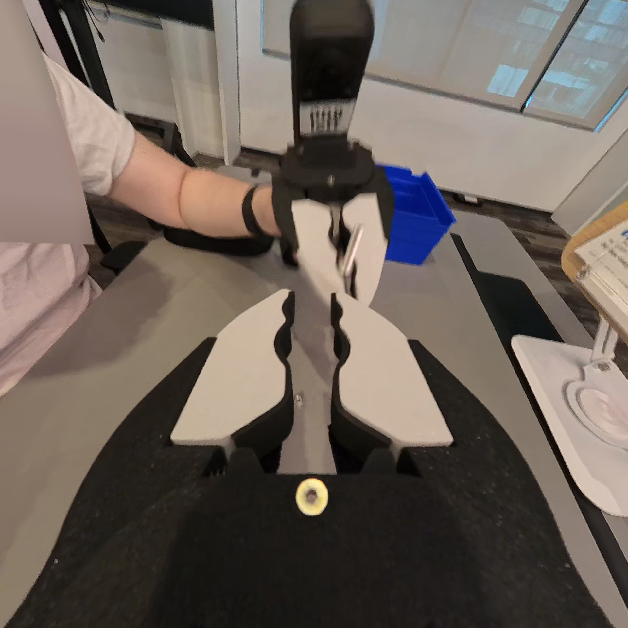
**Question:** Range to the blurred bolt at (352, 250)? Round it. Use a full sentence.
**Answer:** The blurred bolt at (352, 250) appears at a camera distance of 16 centimetres.

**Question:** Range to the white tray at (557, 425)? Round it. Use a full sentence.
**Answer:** The white tray at (557, 425) appears at a camera distance of 32 centimetres.

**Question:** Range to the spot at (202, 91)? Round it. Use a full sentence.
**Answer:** The spot at (202, 91) appears at a camera distance of 213 centimetres.

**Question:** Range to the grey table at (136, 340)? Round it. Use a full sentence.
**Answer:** The grey table at (136, 340) appears at a camera distance of 31 centimetres.

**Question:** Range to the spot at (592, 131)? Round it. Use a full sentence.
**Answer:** The spot at (592, 131) appears at a camera distance of 231 centimetres.

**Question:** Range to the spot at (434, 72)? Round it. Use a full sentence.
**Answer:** The spot at (434, 72) appears at a camera distance of 216 centimetres.

